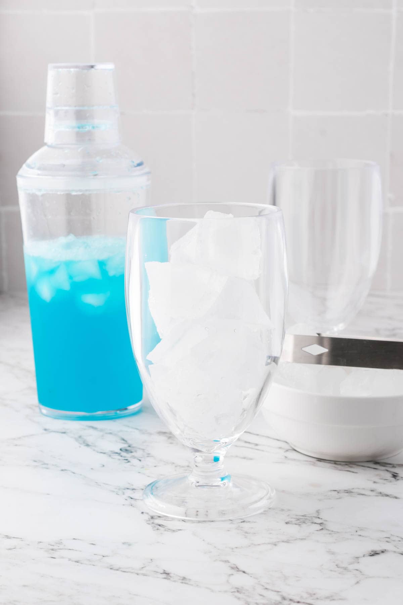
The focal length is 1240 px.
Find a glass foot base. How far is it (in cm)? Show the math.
Location: (208, 498)
Edges: (142, 496), (273, 498)
Apparent size = √((273 - 142)² + (498 - 496)²) = 131 px
Actual size ≈ 7.2 cm
Distance = focal length · actual size / apparent size = 1240 · 7.2 / 131 = 68.2 cm
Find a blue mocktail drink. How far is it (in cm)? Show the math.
Location: (82, 247)
Edges: (80, 66), (82, 417)
Apparent size = √((82 - 80)² + (417 - 66)²) = 351 px
Actual size ≈ 22.6 cm
Distance = focal length · actual size / apparent size = 1240 · 22.6 / 351 = 79.8 cm
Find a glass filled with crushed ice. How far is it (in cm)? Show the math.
Location: (208, 339)
Edges: (205, 204), (208, 518)
Apparent size = √((208 - 205)² + (518 - 204)²) = 314 px
Actual size ≈ 16.4 cm
Distance = focal length · actual size / apparent size = 1240 · 16.4 / 314 = 64.8 cm
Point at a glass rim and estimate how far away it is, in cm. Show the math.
Location: (265, 207)
Edges: (129, 211), (281, 210)
Apparent size = √((281 - 129)² + (211 - 210)²) = 152 px
Actual size ≈ 8.3 cm
Distance = focal length · actual size / apparent size = 1240 · 8.3 / 152 = 67.7 cm
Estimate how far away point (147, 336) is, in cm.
65.4
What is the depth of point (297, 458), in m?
0.746
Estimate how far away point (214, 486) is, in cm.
68.9
